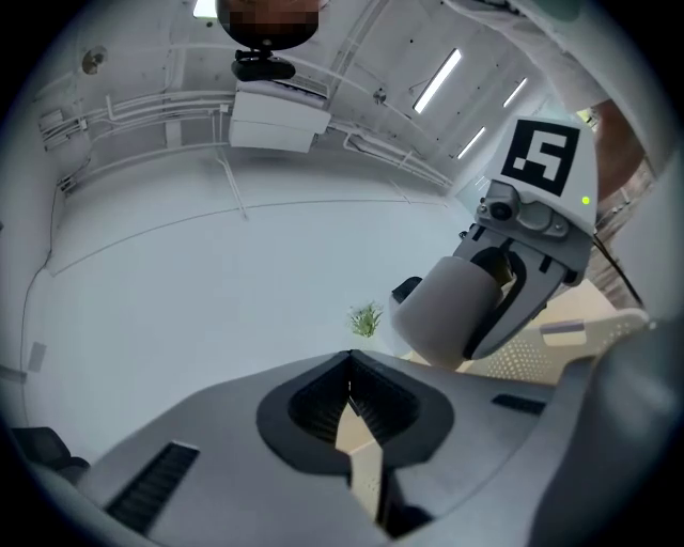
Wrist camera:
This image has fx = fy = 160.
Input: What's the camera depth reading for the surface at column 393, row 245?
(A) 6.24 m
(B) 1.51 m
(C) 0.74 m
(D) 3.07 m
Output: (B)
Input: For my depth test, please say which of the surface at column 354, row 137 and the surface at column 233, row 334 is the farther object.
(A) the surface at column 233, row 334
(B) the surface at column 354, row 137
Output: (B)
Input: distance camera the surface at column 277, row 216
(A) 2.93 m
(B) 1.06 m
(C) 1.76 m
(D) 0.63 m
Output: (B)
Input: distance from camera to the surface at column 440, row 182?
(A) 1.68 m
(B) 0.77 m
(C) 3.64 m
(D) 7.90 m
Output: (C)
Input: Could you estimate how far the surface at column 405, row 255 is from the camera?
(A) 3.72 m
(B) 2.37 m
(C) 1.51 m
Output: (C)
